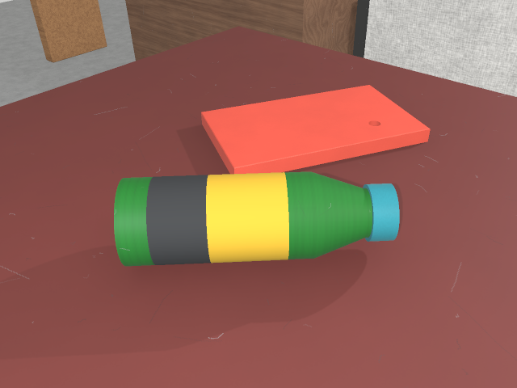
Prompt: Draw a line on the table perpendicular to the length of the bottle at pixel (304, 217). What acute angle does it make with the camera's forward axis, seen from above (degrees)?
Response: 2 degrees

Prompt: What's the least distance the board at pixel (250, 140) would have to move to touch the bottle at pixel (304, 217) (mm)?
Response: 46 millimeters

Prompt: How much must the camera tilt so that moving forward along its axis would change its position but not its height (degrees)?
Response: 35 degrees

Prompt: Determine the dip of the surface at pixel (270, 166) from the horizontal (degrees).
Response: 89 degrees

